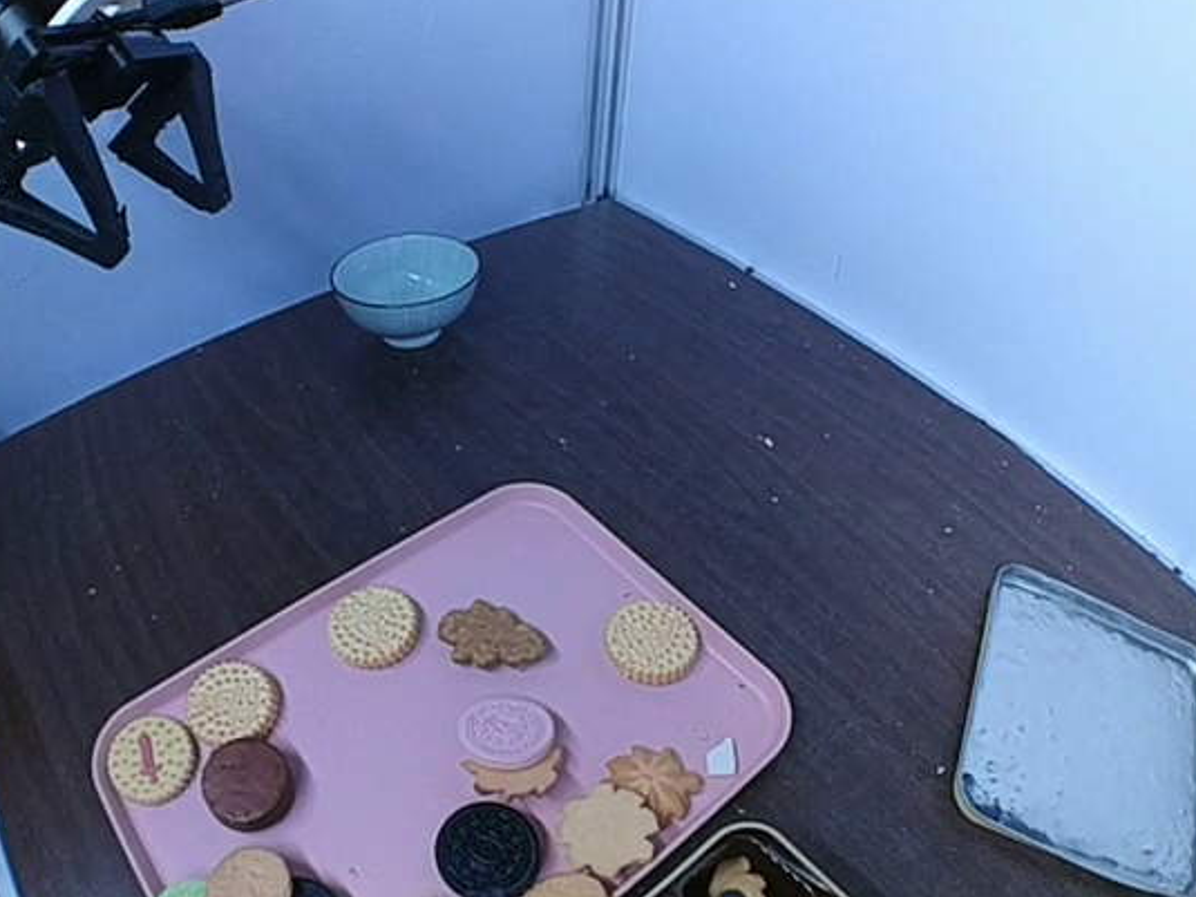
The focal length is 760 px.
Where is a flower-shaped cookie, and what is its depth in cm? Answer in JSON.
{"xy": [653, 775], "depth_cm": 33.2}
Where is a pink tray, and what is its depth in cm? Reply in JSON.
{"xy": [369, 737], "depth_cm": 34.4}
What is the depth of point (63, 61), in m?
0.21
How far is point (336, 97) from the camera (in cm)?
55.7
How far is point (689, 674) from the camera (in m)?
0.38
